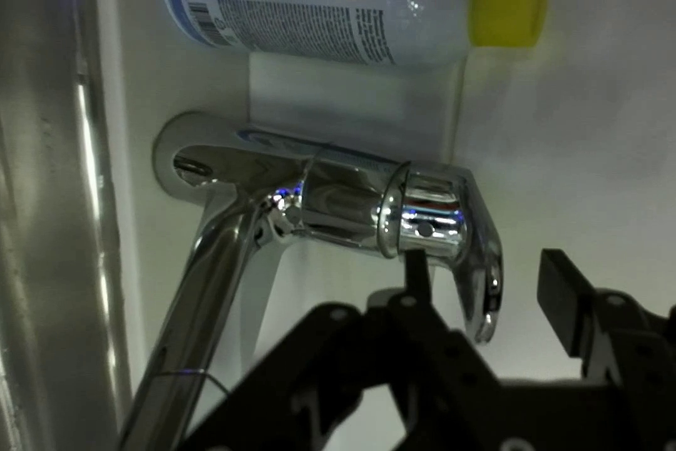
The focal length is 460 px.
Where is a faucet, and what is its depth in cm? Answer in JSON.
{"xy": [347, 200], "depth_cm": 23.1}
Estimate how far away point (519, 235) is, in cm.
29.3
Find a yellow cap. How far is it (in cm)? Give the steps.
Position in the image: (506, 21)
Edge pixels: (467, 24), (543, 24)
Apparent size = 543 - 467 = 76 px
Real size ≈ 3.6 cm
Distance = focal length × real size / apparent size = 460 × 3.6 / 76 = 21.8 cm
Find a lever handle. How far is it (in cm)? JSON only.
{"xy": [484, 288], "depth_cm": 21.0}
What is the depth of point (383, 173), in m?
0.23
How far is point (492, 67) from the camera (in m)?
0.27
